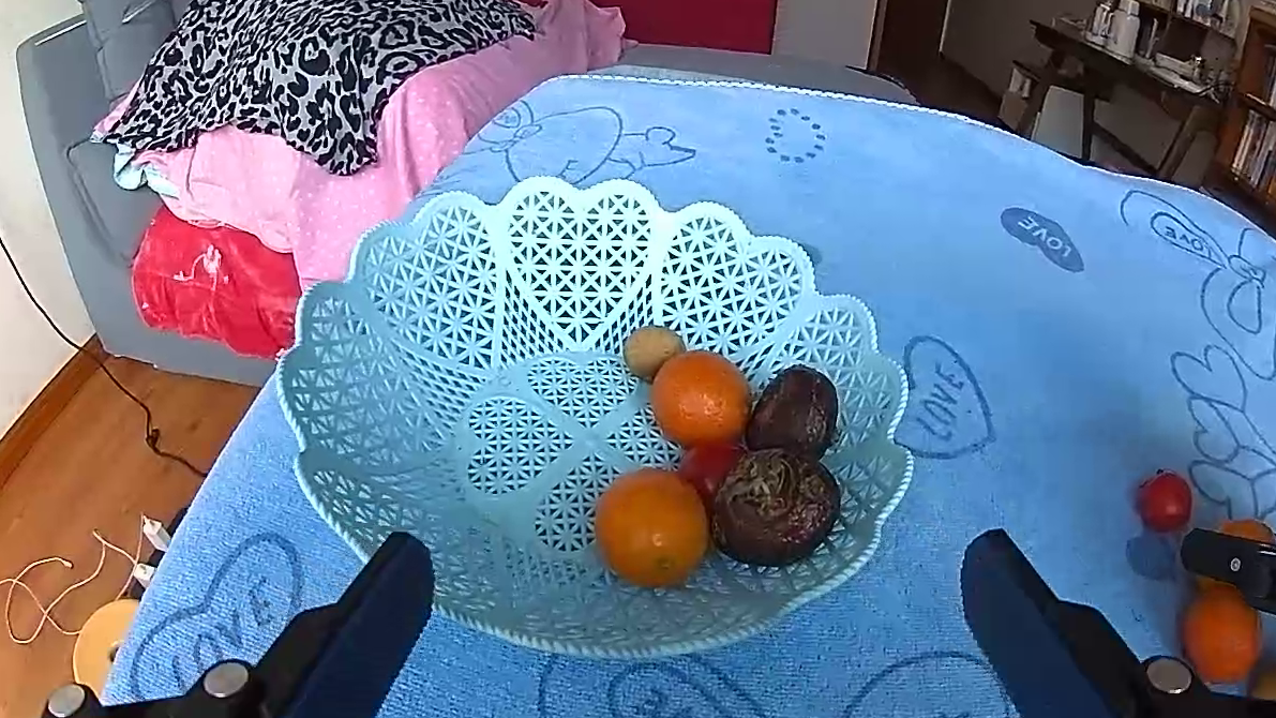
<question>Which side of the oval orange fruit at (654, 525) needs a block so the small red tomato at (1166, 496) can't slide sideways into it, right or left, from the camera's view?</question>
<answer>right</answer>
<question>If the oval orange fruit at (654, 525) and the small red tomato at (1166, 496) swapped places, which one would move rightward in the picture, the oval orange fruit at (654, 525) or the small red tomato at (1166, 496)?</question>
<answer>the oval orange fruit</answer>
